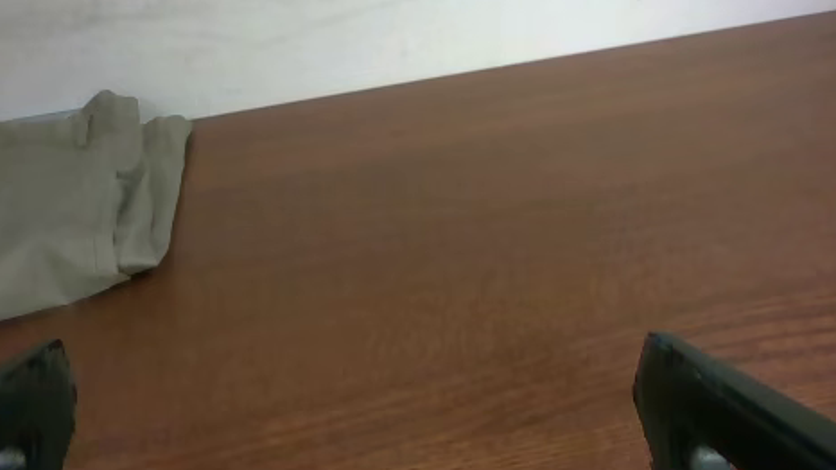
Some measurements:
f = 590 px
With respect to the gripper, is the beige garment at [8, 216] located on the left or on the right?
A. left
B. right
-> A
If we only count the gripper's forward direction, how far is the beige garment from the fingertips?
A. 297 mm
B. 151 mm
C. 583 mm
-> A
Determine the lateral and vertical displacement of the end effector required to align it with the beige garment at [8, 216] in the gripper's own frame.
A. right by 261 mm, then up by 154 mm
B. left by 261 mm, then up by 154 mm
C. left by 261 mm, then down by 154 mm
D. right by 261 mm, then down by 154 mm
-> C
